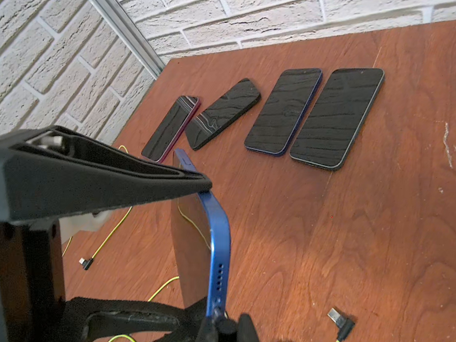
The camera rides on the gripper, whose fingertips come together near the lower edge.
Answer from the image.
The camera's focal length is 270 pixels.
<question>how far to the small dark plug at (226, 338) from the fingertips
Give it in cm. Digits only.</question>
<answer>1.7</answer>
